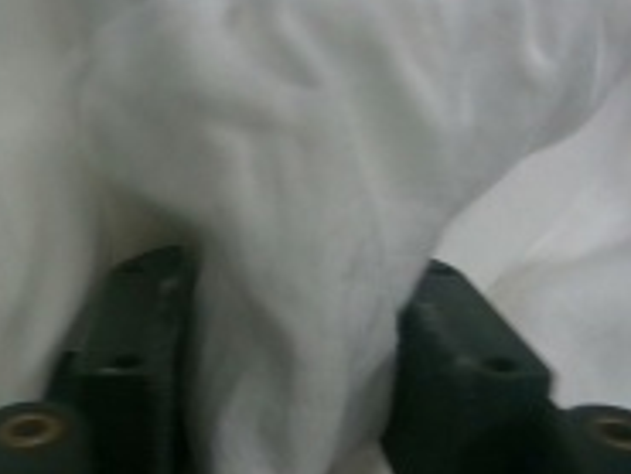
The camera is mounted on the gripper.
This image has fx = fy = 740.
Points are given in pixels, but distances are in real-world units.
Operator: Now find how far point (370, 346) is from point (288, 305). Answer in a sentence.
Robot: The direct distance between point (288, 305) and point (370, 346) works out to 0.4 inches.
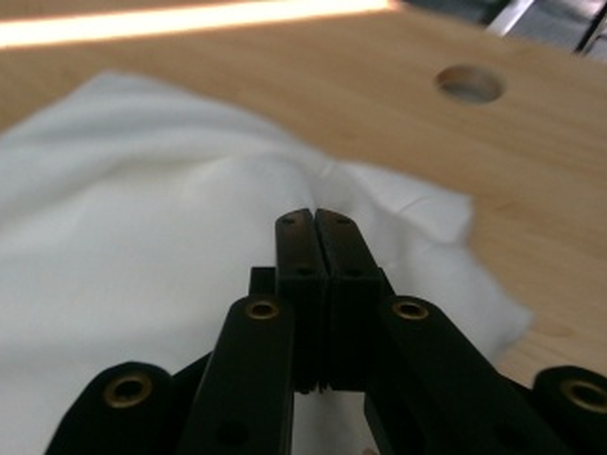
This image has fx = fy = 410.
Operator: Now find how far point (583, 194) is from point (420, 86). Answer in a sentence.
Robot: The direct distance between point (420, 86) and point (583, 194) works out to 5.2 inches.
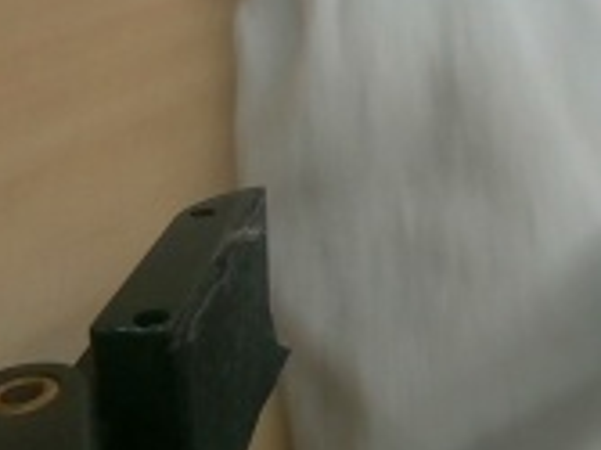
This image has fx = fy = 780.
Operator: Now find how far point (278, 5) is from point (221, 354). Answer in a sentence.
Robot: The direct distance between point (221, 354) and point (278, 5) works out to 4.6 inches.
